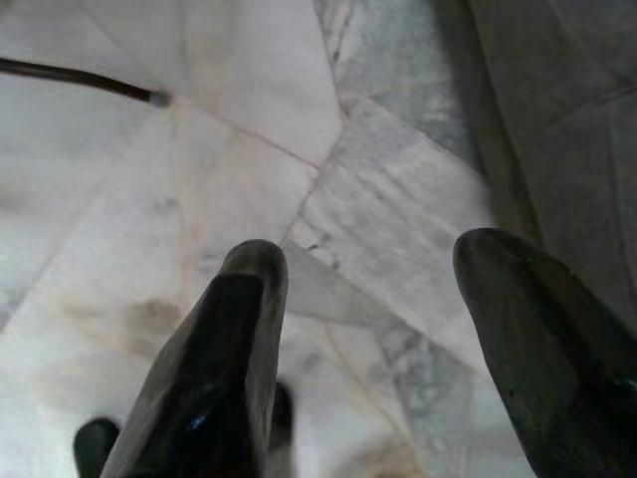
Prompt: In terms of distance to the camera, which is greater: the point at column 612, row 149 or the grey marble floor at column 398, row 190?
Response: the grey marble floor at column 398, row 190

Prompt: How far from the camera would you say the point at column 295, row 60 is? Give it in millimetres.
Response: approximately 734 mm

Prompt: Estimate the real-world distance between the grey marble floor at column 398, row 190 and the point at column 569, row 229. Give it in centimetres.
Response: approximately 31.2 cm

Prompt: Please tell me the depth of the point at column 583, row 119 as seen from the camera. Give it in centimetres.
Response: approximately 37.8 cm

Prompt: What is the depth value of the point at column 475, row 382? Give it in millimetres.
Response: approximately 660 mm

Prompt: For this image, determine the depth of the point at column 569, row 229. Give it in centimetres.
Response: approximately 42.5 cm

